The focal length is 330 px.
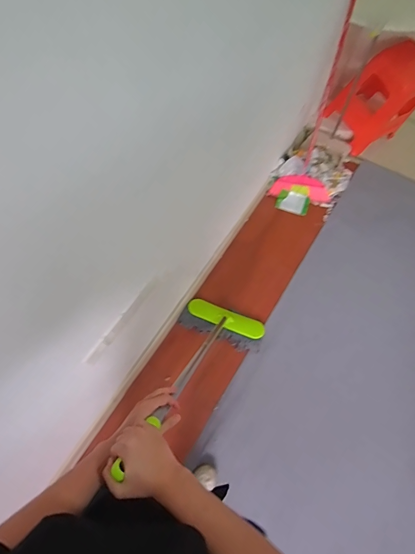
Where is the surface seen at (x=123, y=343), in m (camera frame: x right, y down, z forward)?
(-0.297, 0.234, 1.174)

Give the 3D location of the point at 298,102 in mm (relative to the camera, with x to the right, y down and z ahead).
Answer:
(419, -806, 1475)

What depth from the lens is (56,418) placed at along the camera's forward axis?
1.059 metres

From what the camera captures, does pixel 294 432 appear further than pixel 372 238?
No

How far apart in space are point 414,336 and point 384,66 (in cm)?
141.7

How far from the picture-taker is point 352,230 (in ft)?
6.019

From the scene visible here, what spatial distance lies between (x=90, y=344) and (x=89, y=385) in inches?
9.44

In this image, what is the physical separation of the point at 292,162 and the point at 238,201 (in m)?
0.433

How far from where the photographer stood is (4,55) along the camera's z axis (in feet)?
1.298

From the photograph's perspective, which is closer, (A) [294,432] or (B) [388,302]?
(A) [294,432]

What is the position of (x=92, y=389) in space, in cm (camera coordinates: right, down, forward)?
(-40.4, 39.3, 118.2)

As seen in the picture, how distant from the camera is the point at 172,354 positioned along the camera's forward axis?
5.189 ft

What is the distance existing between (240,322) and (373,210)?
988mm

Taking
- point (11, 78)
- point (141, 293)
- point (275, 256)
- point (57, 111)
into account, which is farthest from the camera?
point (275, 256)

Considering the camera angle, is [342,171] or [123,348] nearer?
[123,348]

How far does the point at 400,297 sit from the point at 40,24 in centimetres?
184.7

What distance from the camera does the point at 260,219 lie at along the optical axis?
1797mm

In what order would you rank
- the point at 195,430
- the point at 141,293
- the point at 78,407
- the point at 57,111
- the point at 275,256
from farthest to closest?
the point at 275,256, the point at 195,430, the point at 78,407, the point at 141,293, the point at 57,111

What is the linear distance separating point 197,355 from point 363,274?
1.259 m

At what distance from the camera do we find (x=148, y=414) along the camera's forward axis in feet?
2.078

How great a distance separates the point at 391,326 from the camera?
5.596 feet

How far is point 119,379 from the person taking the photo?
1.340 m

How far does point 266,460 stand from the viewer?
1.522m
